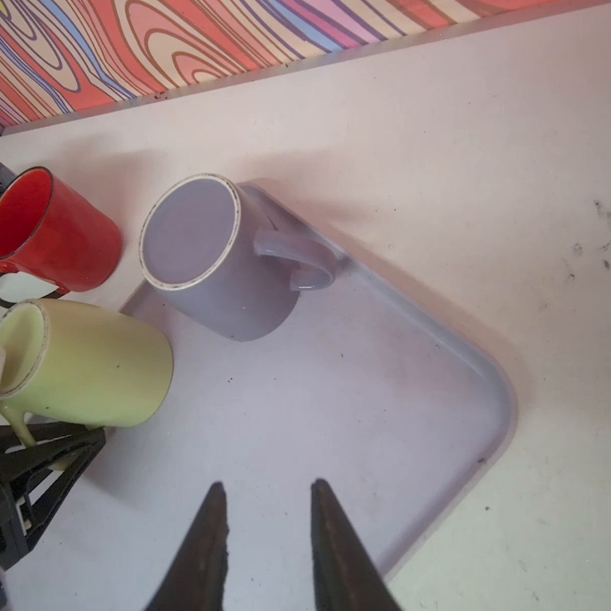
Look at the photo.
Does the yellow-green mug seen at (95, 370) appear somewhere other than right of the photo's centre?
Yes.
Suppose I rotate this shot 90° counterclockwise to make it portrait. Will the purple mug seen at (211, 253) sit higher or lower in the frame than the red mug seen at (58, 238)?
Higher.
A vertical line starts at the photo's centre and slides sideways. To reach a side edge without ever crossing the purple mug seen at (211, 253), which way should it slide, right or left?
Right.
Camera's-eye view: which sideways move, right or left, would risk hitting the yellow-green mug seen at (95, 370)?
Left.
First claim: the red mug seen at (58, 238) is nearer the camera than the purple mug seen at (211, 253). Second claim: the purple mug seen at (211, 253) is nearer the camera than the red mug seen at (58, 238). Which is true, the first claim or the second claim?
The second claim.
